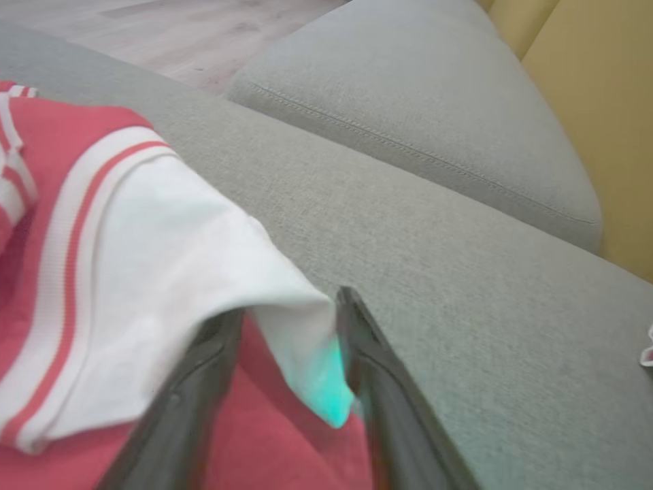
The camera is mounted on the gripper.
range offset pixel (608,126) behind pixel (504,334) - 43.6 cm
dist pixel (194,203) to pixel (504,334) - 16.6 cm
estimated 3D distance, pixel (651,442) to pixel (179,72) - 138.1 cm
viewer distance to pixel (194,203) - 10.8 cm
